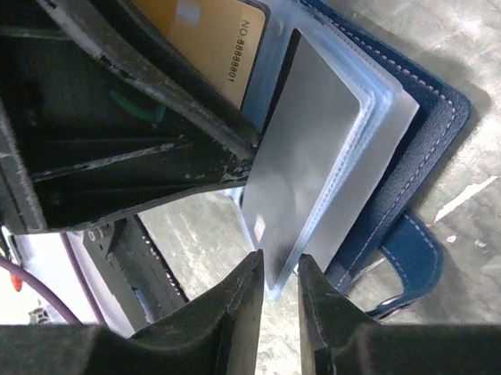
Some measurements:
Relative to the end effector, the gold card seen at x=212, y=28 falls on the left.
The along-axis distance from the fingertips to the gold card seen at x=212, y=28 works out to 60 mm.
